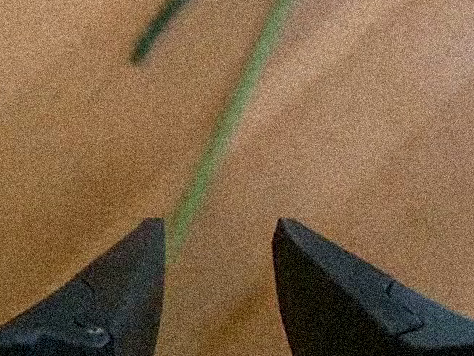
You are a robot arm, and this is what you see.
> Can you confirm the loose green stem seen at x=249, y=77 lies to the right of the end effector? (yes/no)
yes
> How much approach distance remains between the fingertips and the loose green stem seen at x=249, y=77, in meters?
Approx. 0.047 meters.
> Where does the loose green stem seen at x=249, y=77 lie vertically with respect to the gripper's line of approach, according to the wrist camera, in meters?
0.030 meters up in the wrist view.
